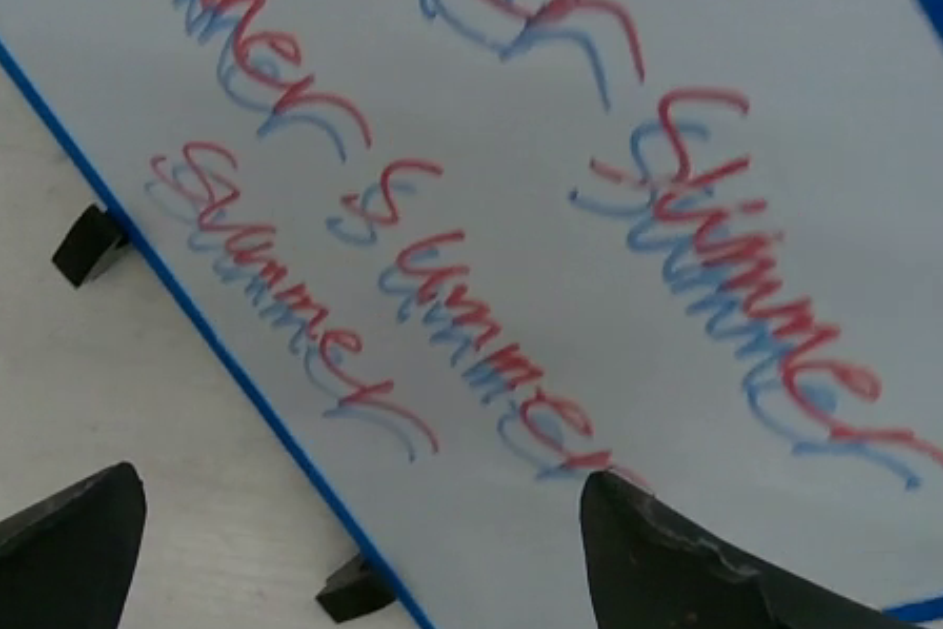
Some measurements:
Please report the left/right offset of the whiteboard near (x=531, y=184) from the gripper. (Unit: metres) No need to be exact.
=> Should be 0.04 metres right.
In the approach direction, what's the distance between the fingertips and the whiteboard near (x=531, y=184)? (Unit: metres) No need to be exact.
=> Looks like 0.08 metres.
